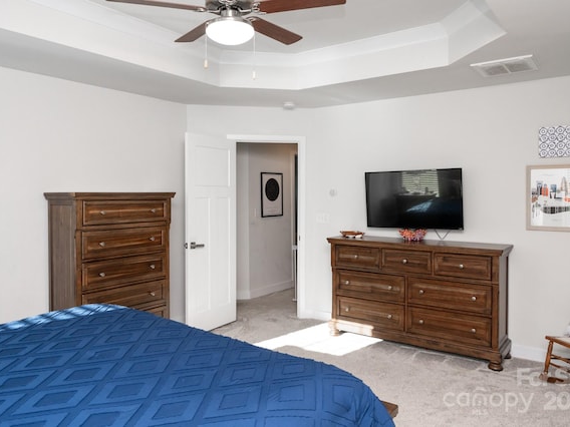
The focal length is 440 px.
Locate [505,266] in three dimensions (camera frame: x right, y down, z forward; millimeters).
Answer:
(1964, 470, 3875)

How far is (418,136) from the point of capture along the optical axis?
449 centimetres

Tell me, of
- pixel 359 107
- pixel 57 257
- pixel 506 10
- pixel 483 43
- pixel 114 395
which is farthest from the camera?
pixel 359 107

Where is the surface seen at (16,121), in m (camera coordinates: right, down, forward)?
(-2.13, -0.73, 3.58)

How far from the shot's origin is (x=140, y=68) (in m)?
3.61

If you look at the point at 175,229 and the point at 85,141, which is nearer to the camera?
the point at 85,141

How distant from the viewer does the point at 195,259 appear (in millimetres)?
4654

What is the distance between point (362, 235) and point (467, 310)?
1.31 meters

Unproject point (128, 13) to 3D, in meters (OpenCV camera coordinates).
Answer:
(-1.16, -1.49, 3.33)

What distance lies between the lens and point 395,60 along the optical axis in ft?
12.2

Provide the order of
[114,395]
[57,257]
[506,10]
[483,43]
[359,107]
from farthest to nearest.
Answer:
[359,107] > [57,257] > [483,43] > [506,10] > [114,395]

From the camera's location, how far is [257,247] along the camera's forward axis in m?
6.37

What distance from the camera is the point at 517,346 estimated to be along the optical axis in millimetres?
3954

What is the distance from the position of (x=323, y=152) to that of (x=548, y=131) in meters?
2.29

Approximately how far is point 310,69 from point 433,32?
3.93ft

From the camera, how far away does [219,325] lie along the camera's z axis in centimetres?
491

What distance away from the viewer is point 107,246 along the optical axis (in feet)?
11.9

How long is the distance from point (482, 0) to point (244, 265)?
438cm

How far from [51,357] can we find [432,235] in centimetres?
354

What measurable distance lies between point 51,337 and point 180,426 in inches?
45.8

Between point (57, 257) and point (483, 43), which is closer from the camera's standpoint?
point (483, 43)

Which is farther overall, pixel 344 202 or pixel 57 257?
pixel 344 202

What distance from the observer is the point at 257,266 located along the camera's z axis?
6.38 m
